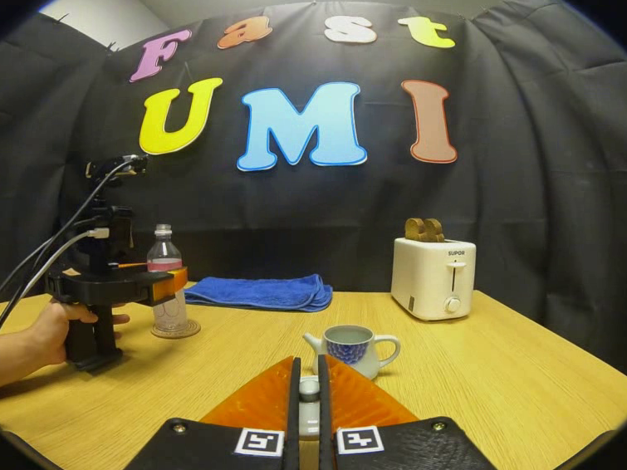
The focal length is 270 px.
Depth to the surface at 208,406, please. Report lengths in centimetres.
21.1 centimetres
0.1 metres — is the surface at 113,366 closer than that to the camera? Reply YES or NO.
NO
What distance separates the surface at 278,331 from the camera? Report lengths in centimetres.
44.6 centimetres
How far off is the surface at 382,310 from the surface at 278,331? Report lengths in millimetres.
251 millimetres
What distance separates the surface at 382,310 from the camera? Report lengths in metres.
0.566 metres
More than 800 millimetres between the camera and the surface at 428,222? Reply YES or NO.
NO
